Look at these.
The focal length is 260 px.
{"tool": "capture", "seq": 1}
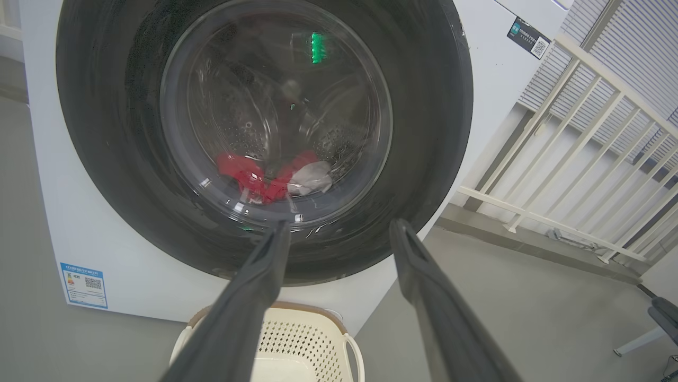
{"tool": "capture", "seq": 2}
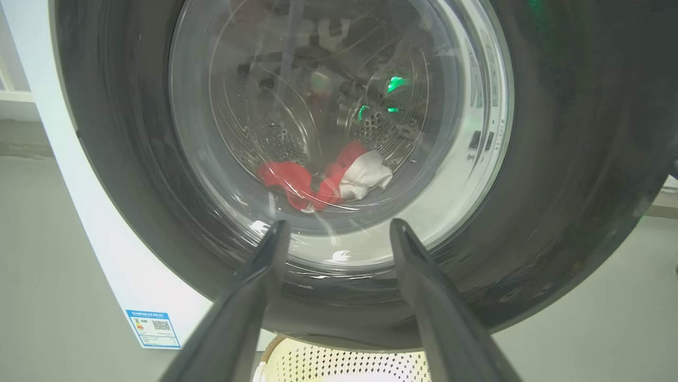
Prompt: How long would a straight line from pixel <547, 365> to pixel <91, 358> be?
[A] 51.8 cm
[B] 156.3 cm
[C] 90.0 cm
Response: C

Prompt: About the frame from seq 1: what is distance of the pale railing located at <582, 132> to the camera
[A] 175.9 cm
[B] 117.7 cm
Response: B

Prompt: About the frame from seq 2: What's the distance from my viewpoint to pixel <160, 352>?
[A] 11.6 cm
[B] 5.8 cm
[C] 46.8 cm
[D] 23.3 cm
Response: C

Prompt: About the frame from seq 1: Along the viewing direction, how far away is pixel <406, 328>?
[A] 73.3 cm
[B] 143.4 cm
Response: A

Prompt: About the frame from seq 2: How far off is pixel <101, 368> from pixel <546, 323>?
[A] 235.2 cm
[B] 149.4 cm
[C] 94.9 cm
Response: C

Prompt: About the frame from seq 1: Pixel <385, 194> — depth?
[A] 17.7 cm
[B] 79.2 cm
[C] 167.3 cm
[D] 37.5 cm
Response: D

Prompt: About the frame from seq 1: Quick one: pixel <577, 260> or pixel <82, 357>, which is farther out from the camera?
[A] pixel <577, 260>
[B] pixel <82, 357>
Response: A

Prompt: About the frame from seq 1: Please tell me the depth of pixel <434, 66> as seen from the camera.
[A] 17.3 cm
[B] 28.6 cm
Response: B

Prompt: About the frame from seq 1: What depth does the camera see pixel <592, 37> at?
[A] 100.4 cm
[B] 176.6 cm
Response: A

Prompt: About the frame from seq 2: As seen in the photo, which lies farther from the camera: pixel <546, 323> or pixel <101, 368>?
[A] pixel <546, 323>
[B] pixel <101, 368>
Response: A

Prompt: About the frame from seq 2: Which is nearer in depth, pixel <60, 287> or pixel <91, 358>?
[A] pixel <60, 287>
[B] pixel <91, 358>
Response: B

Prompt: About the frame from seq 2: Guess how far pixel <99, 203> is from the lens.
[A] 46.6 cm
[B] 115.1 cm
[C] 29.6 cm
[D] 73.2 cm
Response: C

